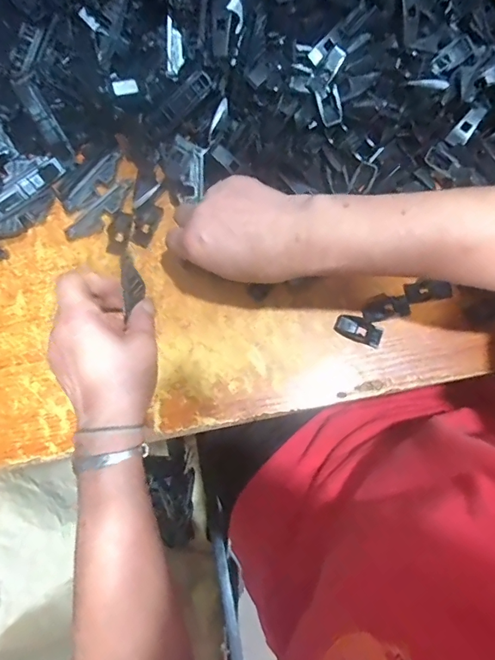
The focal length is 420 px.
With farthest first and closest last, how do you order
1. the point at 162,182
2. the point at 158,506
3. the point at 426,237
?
the point at 158,506 → the point at 162,182 → the point at 426,237

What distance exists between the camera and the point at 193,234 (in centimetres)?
30.7

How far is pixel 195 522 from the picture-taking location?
0.85 m

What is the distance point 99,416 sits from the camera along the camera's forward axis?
0.962 ft

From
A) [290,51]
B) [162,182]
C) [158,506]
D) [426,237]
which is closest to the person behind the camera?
[426,237]

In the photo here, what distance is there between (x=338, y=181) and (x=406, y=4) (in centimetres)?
15.1

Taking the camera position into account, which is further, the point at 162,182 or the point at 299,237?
the point at 162,182

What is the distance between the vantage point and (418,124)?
382 millimetres

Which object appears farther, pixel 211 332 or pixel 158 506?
pixel 158 506

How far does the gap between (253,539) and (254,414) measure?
0.491 ft

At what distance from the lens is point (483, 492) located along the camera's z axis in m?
0.25

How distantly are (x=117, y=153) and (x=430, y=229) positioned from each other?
301 millimetres

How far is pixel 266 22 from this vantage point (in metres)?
0.35

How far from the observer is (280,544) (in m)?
0.40

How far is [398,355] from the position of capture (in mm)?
380

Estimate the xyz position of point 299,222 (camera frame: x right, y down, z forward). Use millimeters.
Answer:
(35, -73, 285)

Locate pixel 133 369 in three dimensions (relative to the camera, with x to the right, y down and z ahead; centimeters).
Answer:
(-8.4, 2.9, 31.1)

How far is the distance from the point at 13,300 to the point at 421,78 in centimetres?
42.0

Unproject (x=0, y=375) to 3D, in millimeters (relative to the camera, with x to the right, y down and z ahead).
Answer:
(-225, 42, 382)

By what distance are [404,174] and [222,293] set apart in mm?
204

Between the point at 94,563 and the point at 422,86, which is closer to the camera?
the point at 94,563

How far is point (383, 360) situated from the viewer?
37.9cm

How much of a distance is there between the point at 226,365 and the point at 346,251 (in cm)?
15.6
